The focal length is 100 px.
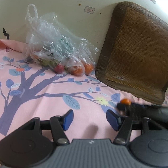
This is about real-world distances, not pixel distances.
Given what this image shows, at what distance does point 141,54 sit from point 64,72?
0.284m

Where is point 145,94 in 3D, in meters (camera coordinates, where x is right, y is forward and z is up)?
(0.251, 0.339, -0.041)

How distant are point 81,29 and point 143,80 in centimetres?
32.6

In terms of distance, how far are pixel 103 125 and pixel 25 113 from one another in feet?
0.456

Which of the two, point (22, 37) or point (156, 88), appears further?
point (156, 88)

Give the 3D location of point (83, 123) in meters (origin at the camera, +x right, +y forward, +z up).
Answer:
(-0.001, 0.158, -0.068)

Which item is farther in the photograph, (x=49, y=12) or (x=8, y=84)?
(x=49, y=12)

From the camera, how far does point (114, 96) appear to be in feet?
0.867

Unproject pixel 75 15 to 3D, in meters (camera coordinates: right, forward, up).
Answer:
(-0.032, 0.277, 0.238)

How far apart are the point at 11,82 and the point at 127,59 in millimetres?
371

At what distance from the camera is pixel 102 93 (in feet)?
0.858

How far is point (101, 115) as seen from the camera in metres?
0.187

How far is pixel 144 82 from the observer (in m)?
0.367

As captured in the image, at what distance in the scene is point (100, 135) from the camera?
0.147 m

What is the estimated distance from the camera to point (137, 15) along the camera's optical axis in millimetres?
238

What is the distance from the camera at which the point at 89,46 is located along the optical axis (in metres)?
0.325

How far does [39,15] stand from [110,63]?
329mm

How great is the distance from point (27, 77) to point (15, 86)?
1.58 inches

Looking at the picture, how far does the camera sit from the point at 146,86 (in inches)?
14.67

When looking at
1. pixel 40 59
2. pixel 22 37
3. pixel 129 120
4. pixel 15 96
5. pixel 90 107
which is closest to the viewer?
pixel 129 120

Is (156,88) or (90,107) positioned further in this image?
(156,88)

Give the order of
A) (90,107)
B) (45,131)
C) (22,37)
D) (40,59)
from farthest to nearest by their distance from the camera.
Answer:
1. (22,37)
2. (40,59)
3. (90,107)
4. (45,131)

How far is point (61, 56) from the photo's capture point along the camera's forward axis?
24.6 cm
